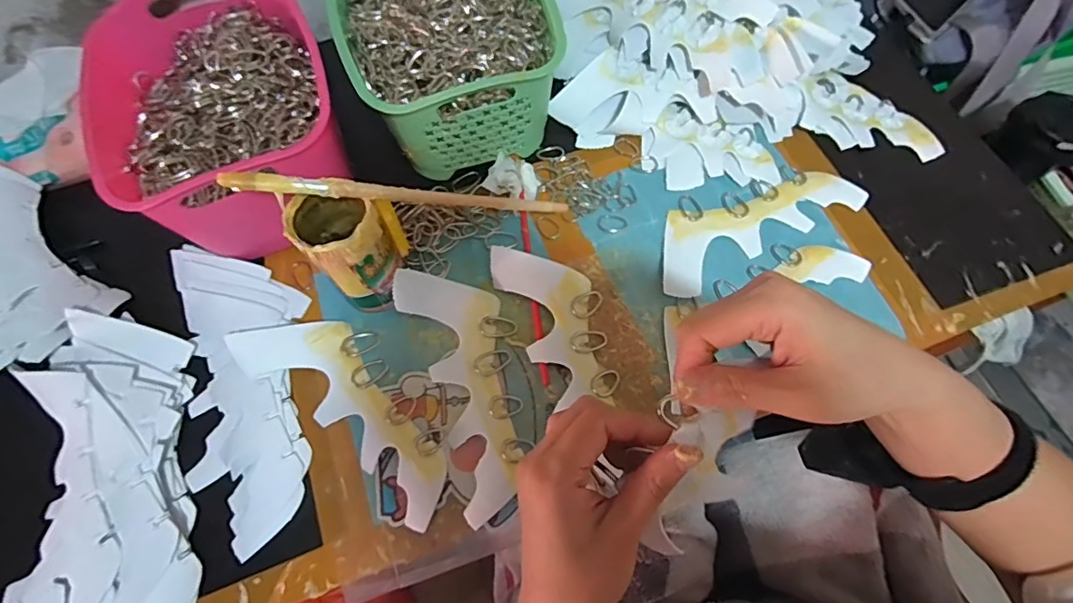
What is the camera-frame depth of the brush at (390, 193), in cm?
41.0
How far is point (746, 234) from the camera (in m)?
0.505
